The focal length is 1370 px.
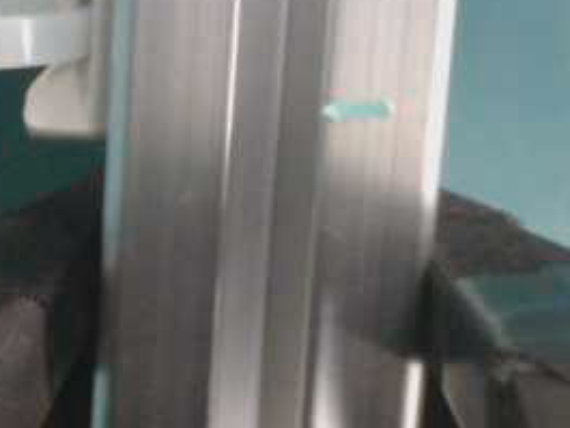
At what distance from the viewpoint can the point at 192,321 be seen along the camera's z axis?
0.12 meters

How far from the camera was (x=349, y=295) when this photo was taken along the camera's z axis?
11.6 centimetres

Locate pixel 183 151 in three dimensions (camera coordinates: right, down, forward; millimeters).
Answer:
(-8, -5, 112)

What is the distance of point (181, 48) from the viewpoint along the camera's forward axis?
11.0 centimetres

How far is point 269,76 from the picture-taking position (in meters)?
0.11

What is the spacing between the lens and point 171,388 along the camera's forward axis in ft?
0.38

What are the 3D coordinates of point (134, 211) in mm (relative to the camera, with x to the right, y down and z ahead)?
(-12, 0, 113)

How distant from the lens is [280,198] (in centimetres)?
11.4

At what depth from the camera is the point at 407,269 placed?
11.7 centimetres

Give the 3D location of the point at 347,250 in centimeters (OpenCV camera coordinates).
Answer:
(0.5, 0.3, 11.6)

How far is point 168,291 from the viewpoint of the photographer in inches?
4.50

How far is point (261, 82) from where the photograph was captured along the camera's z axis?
0.367ft
